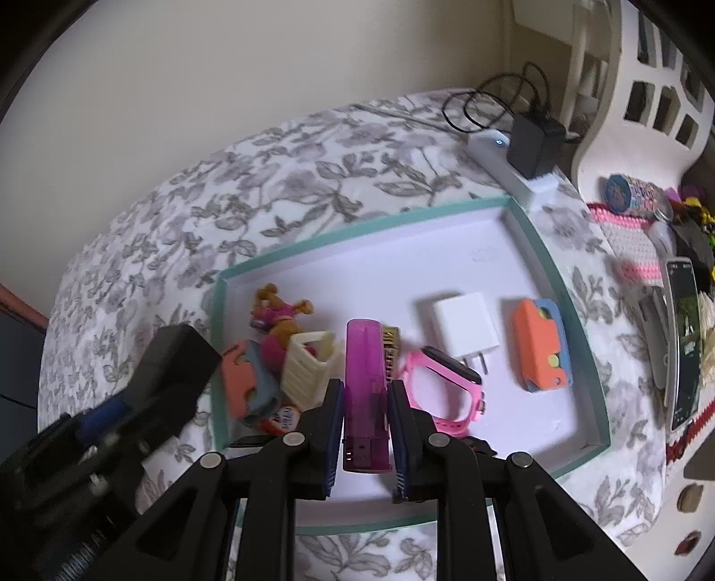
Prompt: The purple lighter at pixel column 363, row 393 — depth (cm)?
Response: 12.5cm.

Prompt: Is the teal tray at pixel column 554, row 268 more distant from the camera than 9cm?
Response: Yes.

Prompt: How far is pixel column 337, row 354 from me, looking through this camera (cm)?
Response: 16.8cm.

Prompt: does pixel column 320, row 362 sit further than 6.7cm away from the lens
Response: Yes.

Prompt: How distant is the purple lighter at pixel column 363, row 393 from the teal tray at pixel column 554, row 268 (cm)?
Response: 18.3cm.

